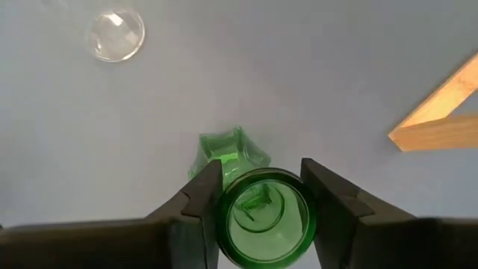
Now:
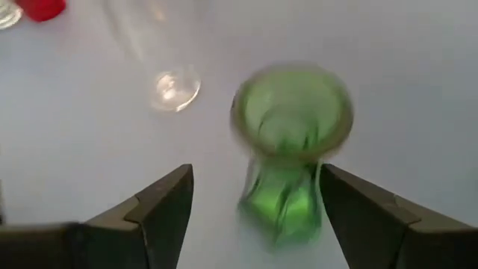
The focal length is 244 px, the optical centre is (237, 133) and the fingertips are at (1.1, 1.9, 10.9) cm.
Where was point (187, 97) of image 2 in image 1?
[131, 46]
